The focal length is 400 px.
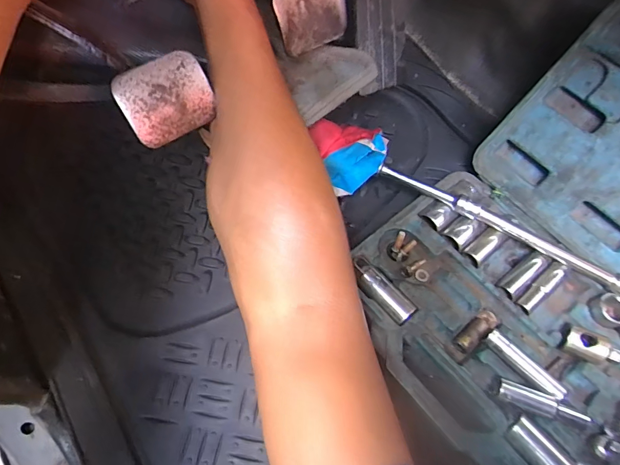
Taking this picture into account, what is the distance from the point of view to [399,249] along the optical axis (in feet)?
1.160

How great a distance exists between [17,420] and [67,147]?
231 millimetres

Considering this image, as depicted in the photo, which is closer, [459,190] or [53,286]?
[53,286]

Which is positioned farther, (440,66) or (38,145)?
(440,66)

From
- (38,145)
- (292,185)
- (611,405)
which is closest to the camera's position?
(292,185)

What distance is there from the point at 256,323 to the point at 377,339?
0.104 meters

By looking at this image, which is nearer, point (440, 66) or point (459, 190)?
point (459, 190)

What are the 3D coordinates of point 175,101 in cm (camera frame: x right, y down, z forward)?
(-8.9, -8.7, 26.4)

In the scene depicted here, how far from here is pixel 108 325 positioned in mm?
336

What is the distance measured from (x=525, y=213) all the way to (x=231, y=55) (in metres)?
0.288

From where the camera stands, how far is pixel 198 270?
370 mm

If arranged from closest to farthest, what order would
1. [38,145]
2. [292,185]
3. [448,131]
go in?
[292,185] → [38,145] → [448,131]

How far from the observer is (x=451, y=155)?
1.409 feet

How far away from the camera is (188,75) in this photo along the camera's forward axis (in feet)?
0.868

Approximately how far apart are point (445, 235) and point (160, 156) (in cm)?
28.3

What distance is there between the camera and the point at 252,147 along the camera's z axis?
0.248 meters

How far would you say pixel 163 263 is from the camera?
367 millimetres

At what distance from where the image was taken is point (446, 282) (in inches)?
13.14

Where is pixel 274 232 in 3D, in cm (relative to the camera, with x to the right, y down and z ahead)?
(-2.2, 0.0, 25.1)

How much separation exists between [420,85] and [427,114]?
0.038 metres

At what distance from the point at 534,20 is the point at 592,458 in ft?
1.269

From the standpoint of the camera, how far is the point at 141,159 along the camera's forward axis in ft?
1.268

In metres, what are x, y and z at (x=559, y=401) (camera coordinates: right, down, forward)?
(0.181, 0.122, 0.285)
